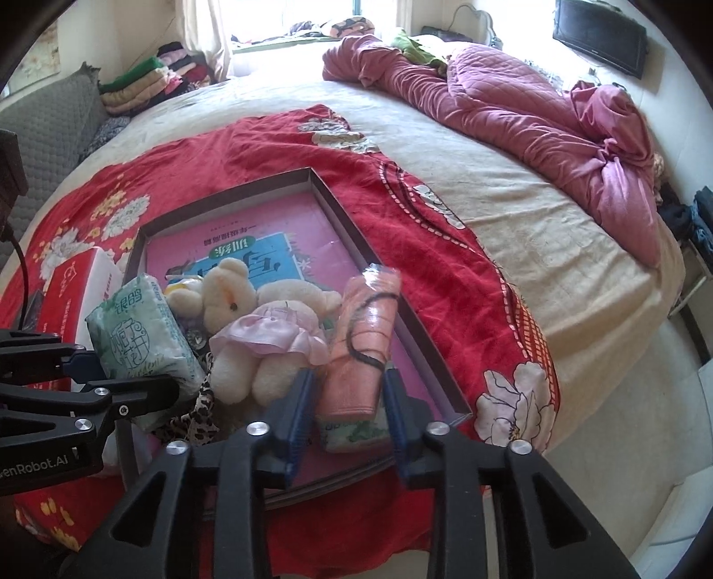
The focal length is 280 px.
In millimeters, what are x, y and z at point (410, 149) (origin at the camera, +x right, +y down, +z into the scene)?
(100, -264, 407)

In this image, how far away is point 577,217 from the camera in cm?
31.7

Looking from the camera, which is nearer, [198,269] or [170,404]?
[170,404]

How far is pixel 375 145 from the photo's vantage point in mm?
391

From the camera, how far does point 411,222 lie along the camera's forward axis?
275 mm

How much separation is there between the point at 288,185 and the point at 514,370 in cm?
30.1

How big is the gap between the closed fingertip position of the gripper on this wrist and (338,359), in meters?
0.013

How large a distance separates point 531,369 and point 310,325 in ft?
0.551

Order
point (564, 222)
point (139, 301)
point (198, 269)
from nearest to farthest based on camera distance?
point (139, 301) → point (198, 269) → point (564, 222)

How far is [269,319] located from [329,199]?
0.178 metres

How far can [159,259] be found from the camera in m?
0.249

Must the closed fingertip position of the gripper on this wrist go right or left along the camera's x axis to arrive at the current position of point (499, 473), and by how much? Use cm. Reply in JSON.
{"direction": "right", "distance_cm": 4.2}

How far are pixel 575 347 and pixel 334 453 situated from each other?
9.18 inches

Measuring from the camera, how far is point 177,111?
0.774 metres

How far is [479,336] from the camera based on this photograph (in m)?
0.201

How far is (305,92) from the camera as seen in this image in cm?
69.1

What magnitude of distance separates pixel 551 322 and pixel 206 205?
1.275 feet

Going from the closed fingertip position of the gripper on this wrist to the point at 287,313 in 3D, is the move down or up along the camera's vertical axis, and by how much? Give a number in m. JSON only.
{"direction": "up", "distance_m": 0.032}

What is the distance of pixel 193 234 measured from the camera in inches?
10.56

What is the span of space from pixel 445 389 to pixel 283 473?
124mm

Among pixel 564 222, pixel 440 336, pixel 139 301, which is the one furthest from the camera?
pixel 564 222

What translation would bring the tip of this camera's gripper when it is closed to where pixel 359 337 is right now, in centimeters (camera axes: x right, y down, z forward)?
(0.3, -2.1, 0.4)

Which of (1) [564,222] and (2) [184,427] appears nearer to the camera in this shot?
(2) [184,427]

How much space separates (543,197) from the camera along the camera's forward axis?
33.9cm

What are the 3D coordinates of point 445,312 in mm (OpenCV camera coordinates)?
(77, 6, 215)

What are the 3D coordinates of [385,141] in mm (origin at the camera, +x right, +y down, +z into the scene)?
(60, -291, 428)
